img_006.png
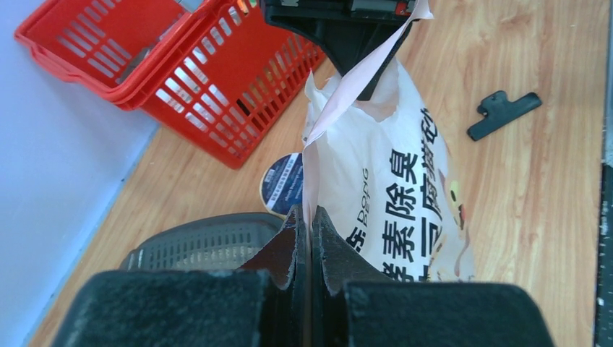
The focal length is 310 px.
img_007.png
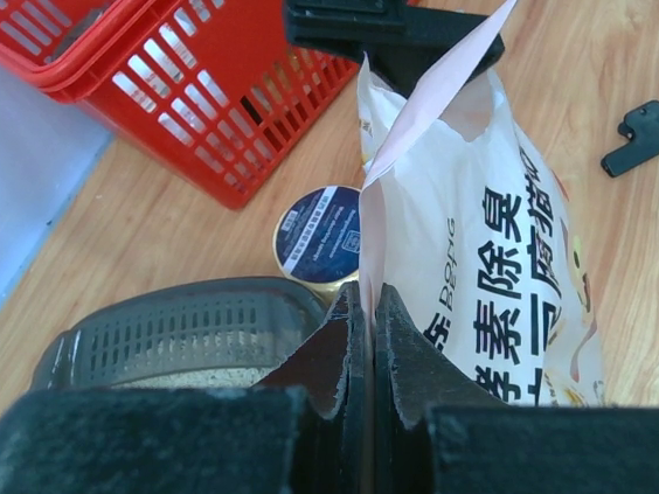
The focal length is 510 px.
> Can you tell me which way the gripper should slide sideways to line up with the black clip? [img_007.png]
Right.
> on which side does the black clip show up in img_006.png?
Right.
